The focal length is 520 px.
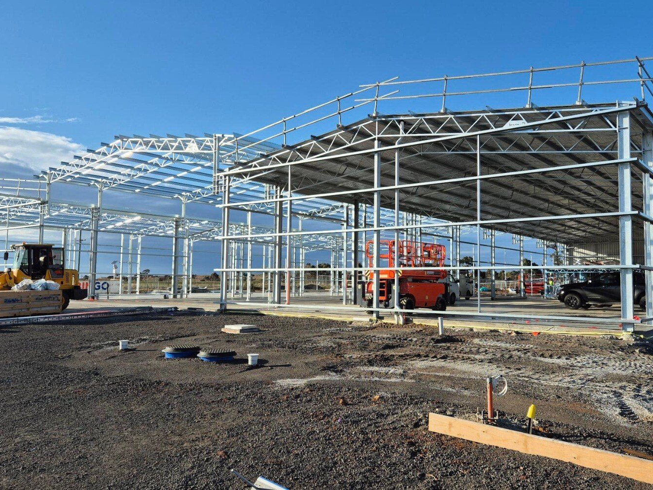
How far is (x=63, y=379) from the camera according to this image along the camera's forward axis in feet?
25.0

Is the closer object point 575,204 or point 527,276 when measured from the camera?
point 575,204

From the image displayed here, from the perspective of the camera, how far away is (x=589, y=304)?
2465 centimetres

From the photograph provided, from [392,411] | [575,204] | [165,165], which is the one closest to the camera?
[392,411]

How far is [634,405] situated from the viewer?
661cm

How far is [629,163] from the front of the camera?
11.7m

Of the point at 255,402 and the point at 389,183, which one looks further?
the point at 389,183

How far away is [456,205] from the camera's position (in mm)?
26437

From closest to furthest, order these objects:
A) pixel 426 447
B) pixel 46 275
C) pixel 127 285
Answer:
pixel 426 447
pixel 46 275
pixel 127 285

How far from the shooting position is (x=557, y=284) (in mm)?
40660

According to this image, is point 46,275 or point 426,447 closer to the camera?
point 426,447

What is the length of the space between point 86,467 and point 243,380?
3461 mm

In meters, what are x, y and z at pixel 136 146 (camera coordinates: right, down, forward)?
(-7.61, -3.94, 20.64)

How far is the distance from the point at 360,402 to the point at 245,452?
6.83ft

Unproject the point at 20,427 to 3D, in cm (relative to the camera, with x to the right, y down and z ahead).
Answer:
(-318, 190, 530)

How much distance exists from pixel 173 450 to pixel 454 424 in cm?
264

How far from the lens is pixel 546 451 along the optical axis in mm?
4517

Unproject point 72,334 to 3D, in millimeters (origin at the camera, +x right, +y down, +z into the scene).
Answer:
(-6451, 2279, 12986)

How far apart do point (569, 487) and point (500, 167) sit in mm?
16268

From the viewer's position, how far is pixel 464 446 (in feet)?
15.8

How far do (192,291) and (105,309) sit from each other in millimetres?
24343

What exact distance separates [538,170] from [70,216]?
29692 mm

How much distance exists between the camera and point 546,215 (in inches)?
1222
